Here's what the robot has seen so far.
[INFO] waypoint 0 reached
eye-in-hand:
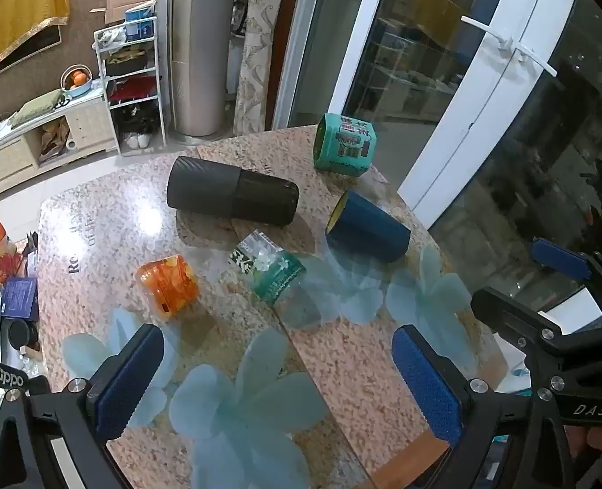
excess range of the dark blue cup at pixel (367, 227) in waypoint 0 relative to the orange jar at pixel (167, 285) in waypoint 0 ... 109 mm
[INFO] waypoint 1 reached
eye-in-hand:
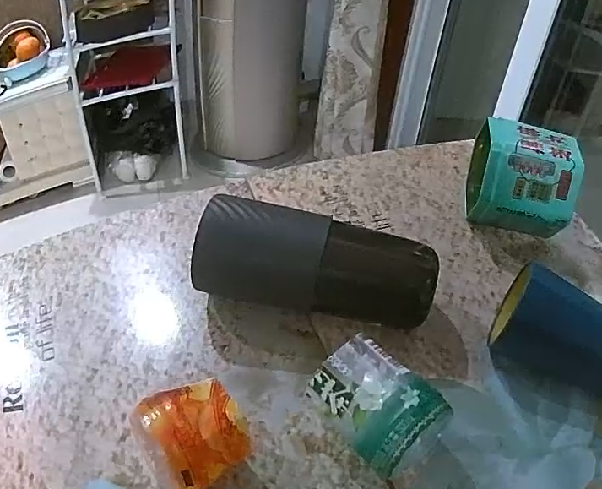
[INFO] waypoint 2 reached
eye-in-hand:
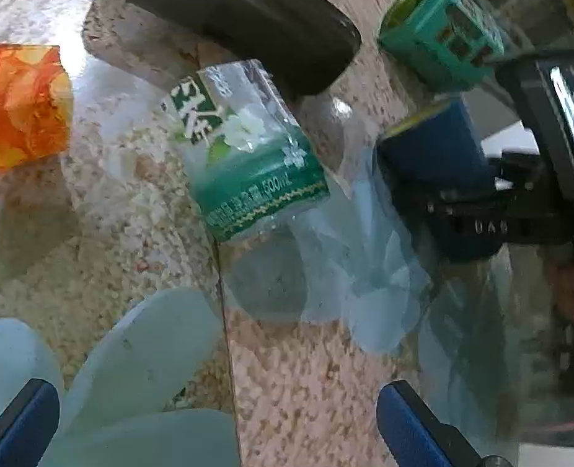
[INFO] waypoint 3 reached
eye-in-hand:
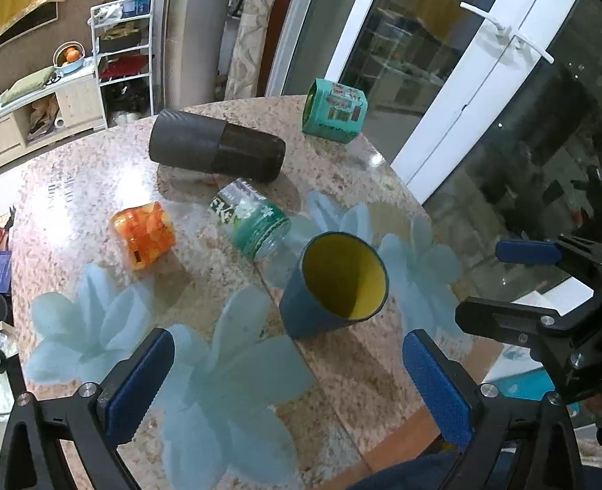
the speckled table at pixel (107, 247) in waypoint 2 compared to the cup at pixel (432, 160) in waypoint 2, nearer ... The speckled table
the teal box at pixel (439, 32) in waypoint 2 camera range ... 292 mm
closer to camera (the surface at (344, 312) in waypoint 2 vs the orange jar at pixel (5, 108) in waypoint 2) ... The orange jar at pixel (5, 108) in waypoint 2
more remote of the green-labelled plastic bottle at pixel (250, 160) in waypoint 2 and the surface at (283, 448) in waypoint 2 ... The surface at (283, 448) in waypoint 2
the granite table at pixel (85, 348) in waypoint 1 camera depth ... 393 mm
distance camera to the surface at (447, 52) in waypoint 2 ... 303 mm
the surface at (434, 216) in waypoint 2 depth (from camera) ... 274 mm
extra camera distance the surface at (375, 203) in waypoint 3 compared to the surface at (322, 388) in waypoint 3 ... 167 mm
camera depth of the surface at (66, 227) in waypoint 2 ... 168 mm
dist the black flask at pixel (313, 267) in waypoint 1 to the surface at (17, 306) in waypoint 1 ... 281 mm
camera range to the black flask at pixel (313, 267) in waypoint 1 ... 364 mm
